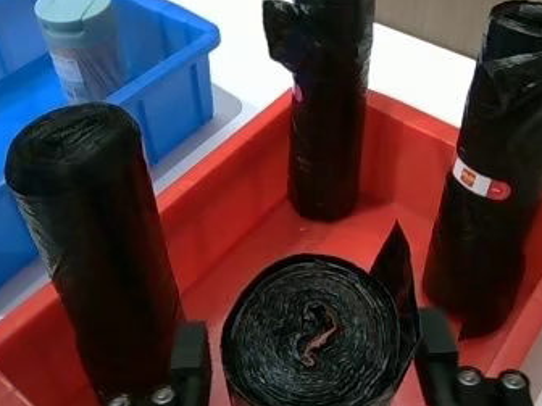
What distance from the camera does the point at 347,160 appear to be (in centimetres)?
35.2

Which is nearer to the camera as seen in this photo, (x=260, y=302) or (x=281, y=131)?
(x=260, y=302)

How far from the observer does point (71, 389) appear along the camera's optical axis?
0.308m

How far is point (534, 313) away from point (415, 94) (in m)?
0.243

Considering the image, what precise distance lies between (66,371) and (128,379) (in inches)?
1.67

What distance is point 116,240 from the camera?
8.54 inches

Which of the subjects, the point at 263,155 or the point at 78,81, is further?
the point at 78,81

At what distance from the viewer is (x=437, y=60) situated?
1.631ft

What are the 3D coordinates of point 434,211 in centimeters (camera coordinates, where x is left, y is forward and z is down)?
(-9.6, 37.1, 0.5)

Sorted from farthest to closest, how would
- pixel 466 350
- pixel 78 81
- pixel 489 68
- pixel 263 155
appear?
pixel 78 81
pixel 263 155
pixel 466 350
pixel 489 68

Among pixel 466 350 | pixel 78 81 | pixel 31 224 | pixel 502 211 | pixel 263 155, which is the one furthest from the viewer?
pixel 78 81

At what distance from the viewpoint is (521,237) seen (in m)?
0.299

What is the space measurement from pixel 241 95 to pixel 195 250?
166 millimetres

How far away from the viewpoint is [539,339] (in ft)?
1.101

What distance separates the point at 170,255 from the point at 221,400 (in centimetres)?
7.5

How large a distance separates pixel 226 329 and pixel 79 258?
7.9 centimetres

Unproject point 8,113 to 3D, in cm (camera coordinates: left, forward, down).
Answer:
(18.9, 46.0, -6.5)

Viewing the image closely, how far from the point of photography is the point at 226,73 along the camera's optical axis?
492 mm

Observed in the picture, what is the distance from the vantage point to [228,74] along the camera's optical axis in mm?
491

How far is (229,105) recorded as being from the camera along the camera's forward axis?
46.6 centimetres

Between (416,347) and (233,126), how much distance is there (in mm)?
304

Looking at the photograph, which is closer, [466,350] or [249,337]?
[249,337]

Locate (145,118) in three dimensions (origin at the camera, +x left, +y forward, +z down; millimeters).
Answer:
(78, 396, -53)
